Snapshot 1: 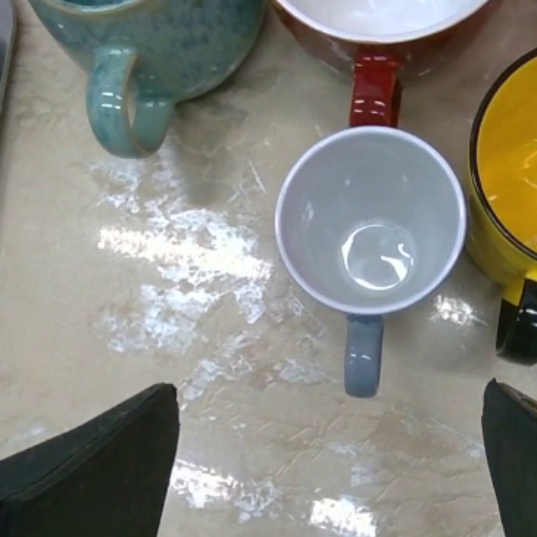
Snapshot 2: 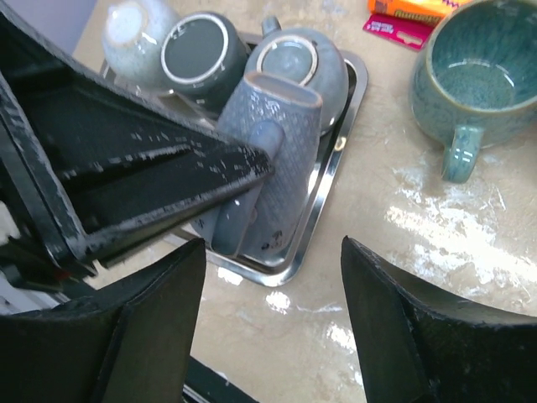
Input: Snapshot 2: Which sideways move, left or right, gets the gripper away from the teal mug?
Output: left
